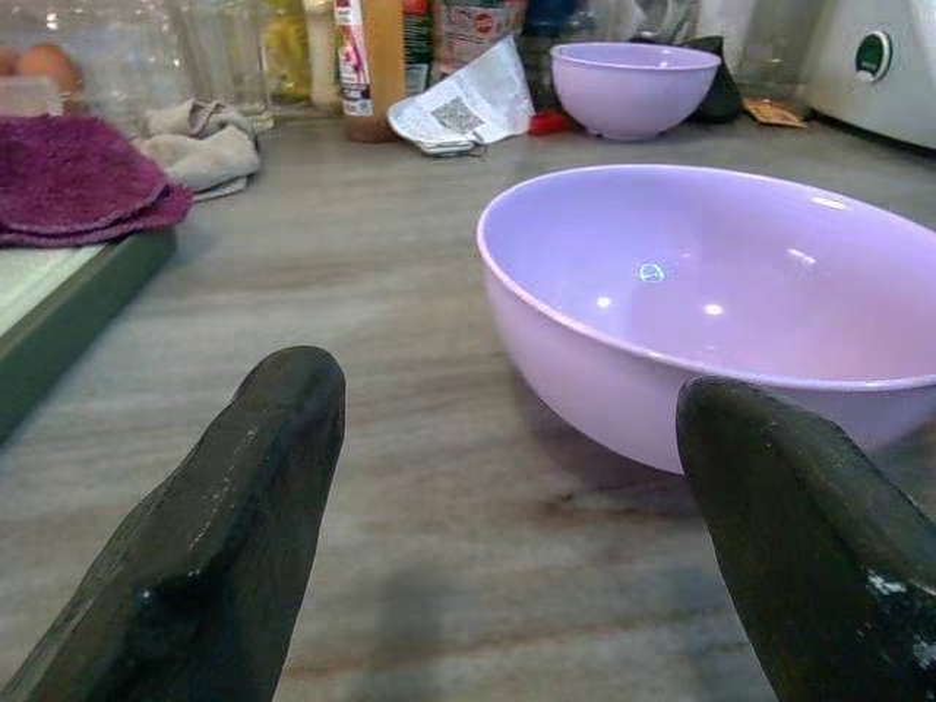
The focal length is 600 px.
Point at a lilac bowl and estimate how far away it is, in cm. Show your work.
Location: (629, 91)
Opposite edges: (556, 91), (707, 91)
Size in pixels = 707 - 556 = 151 px
Physical size: about 12.0 cm
Distance from the camera = focal length * physical size / size in pixels = 600 * 12.0 / 151 = 47.7 cm
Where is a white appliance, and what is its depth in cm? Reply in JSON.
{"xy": [872, 51], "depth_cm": 47.9}
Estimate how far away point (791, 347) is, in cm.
20.8
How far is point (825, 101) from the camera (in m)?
0.557
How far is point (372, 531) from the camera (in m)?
0.158
